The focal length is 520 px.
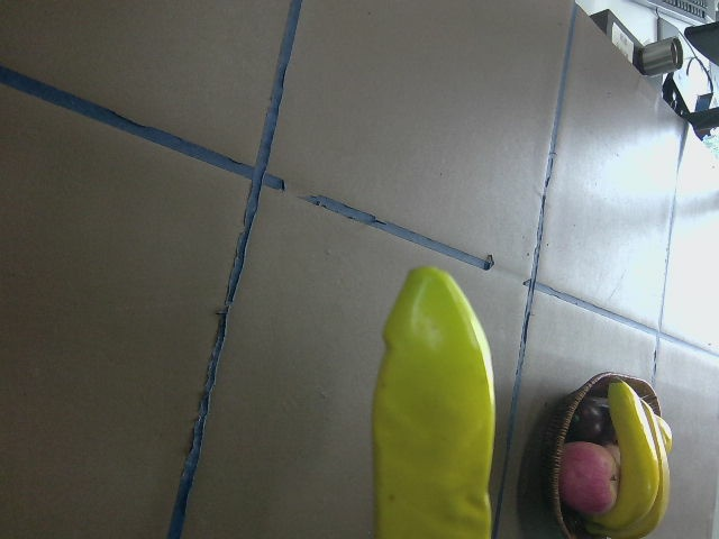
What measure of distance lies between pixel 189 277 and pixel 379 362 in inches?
7.94

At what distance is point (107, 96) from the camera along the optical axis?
343 mm

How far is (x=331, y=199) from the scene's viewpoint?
460 mm

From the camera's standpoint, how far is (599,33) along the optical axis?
761 millimetres

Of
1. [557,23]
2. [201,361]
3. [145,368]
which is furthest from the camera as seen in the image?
[557,23]

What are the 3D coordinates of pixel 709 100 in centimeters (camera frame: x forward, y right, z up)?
(127.4, 85.7, 42.2)

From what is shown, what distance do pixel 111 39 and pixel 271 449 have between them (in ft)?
1.057

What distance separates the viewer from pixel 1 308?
30.8 centimetres

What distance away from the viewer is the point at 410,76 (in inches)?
20.42

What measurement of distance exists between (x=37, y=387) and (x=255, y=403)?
6.02 inches

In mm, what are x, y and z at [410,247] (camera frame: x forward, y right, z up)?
(522, 51, 25)

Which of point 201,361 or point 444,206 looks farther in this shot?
point 444,206

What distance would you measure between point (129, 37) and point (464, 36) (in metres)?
0.361

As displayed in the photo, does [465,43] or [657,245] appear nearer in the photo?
[465,43]

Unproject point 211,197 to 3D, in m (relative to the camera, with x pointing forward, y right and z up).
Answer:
(0.390, -0.111, 0.056)

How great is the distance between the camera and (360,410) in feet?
1.588

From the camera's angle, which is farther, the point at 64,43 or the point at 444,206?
the point at 444,206

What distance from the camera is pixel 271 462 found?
425 millimetres

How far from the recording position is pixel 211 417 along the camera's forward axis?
15.45 inches

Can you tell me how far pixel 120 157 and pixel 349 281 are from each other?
0.213m

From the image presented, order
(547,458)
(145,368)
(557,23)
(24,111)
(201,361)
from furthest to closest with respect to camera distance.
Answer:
1. (557,23)
2. (547,458)
3. (201,361)
4. (145,368)
5. (24,111)

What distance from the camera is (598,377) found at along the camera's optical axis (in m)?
0.677

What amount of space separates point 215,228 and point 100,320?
10.2cm
